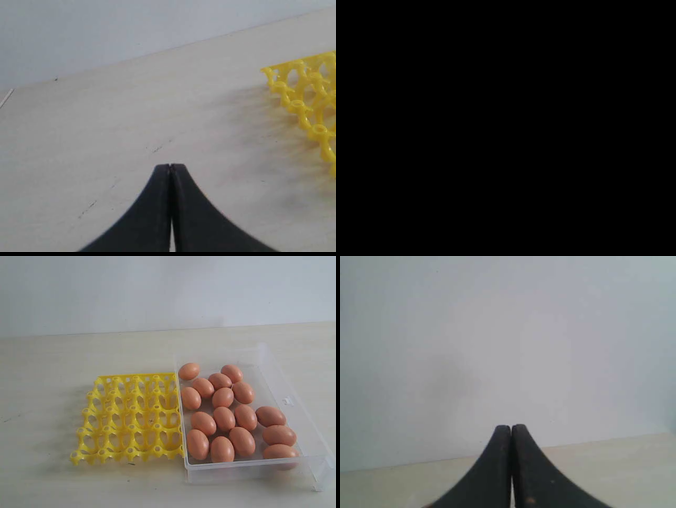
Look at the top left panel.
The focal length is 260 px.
So how far away from us is the yellow tray at (309, 110) in this picture, in cm? Answer: 33.2 centimetres.
to reach the yellow tray at (309, 110) do the jaws go right? Answer: Yes.
